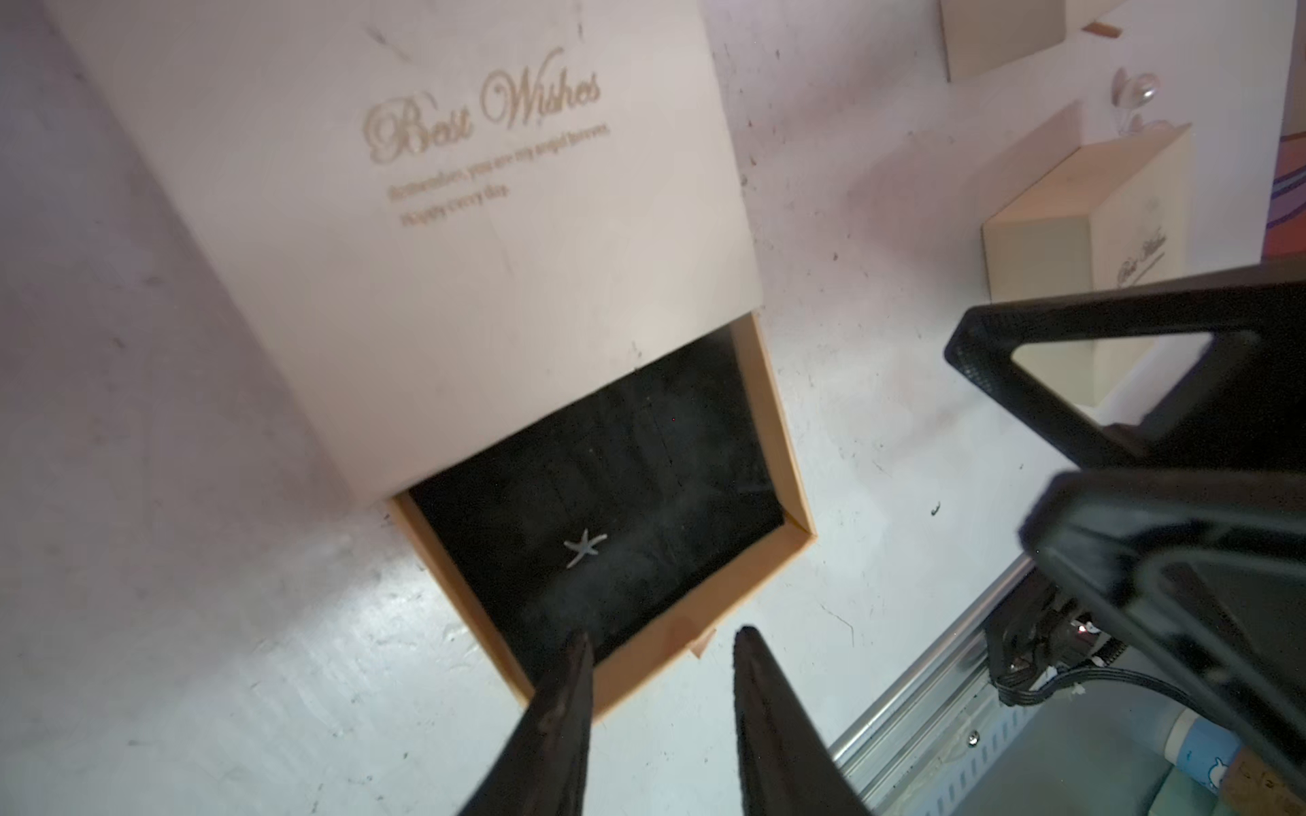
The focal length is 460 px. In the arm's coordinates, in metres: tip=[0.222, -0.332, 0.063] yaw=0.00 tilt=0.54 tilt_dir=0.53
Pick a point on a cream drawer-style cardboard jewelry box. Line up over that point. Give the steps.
Cream drawer-style cardboard jewelry box: pixel (451, 188)
Where the gripper would land: (598, 573)
Error right in the picture: about -0.031 m
Error up in the picture: about 0.085 m
Picture right, in the arm's axes = (cos(yaw), sin(yaw)) = (cos(0.00), sin(0.00)) = (1.000, 0.000)
Picture up, in the arm's axes = (-sin(yaw), cos(yaw)) = (0.000, 1.000)
Move = error right * picture right + error up * picture up = -0.031 * (1.000, 0.000) + 0.085 * (0.000, 1.000) = (-0.031, 0.085) m
Target = tip + move = (0.222, -0.332) + (-0.031, 0.085) = (0.191, -0.247) m
Length of the move = sqrt((-0.031)^2 + 0.085^2) = 0.090 m
Lined up before the move (within 0.02 m)? 0.090 >= 0.02, so no
